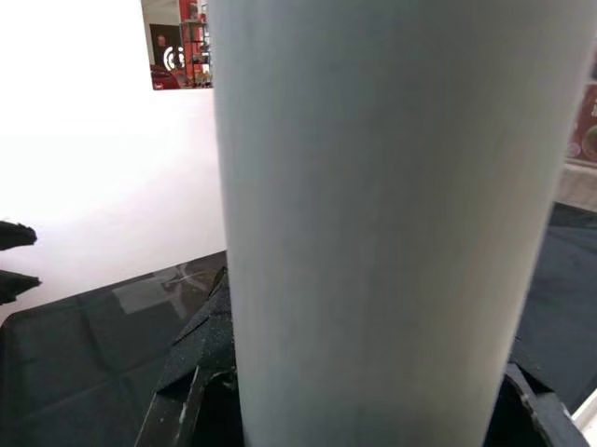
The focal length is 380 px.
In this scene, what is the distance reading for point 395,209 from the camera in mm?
47

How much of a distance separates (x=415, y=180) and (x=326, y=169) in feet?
0.04

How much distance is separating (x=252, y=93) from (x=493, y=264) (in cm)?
3.8

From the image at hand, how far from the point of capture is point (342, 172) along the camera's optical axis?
0.05 m

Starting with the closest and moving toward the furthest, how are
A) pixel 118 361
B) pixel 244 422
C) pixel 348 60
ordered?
pixel 348 60
pixel 244 422
pixel 118 361

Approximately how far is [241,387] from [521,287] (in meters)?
0.05

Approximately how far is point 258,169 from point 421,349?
0.109 ft

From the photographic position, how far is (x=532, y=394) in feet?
0.21

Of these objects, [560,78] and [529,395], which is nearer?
[560,78]

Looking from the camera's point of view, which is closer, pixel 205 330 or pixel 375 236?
pixel 375 236

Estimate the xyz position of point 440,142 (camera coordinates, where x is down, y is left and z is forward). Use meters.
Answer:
(-0.009, -0.016, 0.044)

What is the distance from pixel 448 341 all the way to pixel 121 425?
1.056 ft

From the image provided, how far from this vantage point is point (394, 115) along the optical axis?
43 millimetres

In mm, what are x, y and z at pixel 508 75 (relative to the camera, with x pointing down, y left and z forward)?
(-16, -23, 42)

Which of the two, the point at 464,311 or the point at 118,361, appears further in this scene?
the point at 118,361

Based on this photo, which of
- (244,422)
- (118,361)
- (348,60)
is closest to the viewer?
(348,60)

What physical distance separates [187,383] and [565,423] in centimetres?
6.2

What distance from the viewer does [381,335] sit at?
0.171ft

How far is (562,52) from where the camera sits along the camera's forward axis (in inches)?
1.70

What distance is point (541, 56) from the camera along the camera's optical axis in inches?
1.66

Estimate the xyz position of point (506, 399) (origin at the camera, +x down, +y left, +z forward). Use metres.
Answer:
(0.031, -0.036, 0.066)

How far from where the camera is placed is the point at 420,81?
0.135ft

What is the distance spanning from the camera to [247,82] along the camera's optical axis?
0.155ft
